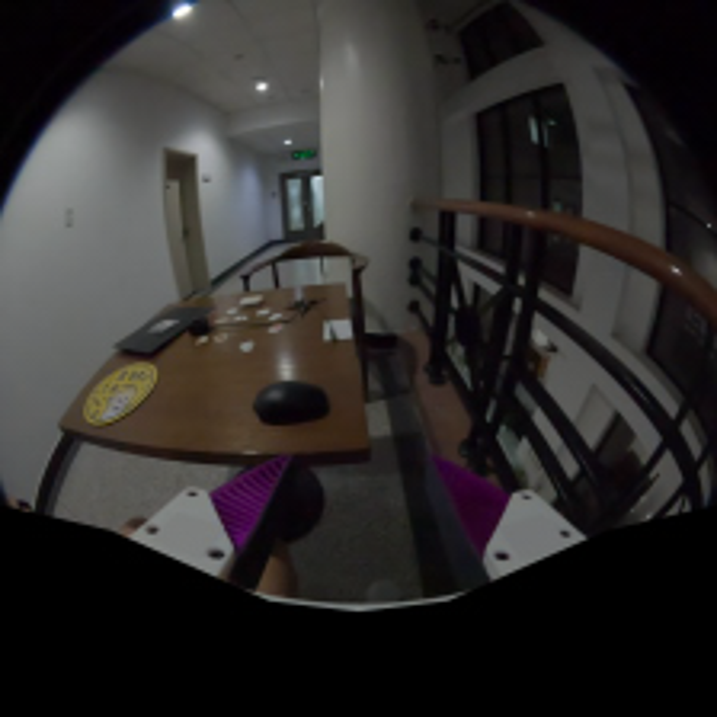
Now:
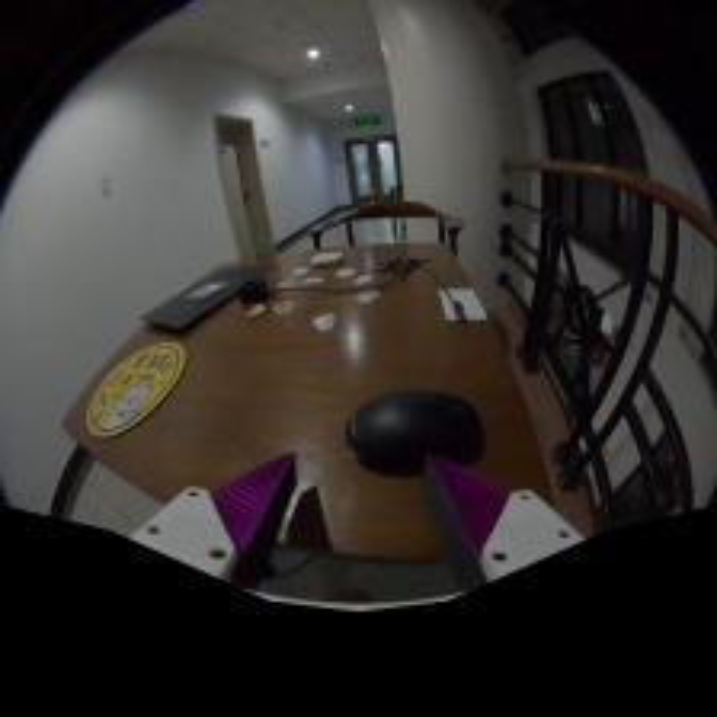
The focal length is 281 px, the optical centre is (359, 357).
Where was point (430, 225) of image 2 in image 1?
[343, 263]
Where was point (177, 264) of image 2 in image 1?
[125, 298]
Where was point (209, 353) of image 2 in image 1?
[173, 369]
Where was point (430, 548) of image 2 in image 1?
[294, 449]
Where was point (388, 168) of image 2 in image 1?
[320, 201]
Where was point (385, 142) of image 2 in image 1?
[318, 176]
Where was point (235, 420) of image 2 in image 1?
[195, 402]
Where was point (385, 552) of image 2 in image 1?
[272, 451]
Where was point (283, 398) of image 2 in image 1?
[222, 389]
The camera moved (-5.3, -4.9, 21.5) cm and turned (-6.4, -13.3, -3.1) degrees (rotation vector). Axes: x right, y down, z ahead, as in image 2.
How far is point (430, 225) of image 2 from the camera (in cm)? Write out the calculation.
In image 1: (343, 263)
Lens distortion: too large to triangulate
Estimated depth ≈ 162.9 cm
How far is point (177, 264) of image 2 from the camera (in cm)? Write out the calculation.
In image 1: (125, 298)
Lens distortion: too large to triangulate
Estimated depth ≈ 195.2 cm
